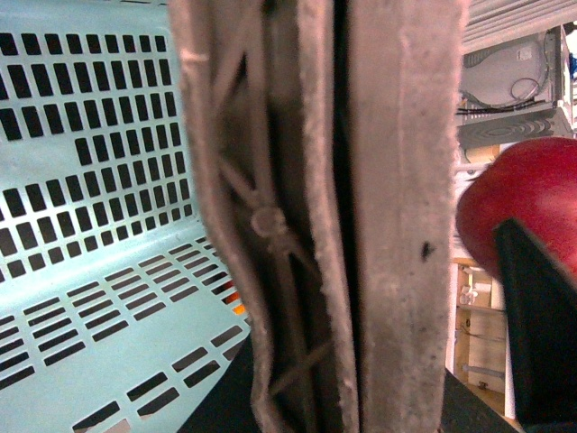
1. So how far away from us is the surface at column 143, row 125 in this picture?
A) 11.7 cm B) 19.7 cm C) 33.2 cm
A
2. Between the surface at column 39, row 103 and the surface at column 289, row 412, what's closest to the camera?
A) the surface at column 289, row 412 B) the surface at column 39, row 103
A
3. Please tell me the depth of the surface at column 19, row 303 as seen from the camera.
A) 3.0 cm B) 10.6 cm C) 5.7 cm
B
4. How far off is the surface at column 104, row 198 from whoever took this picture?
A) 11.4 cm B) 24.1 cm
A
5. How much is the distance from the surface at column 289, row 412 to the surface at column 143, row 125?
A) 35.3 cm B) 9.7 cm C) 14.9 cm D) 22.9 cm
B
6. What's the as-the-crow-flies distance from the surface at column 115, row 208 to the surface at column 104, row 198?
0.5 cm
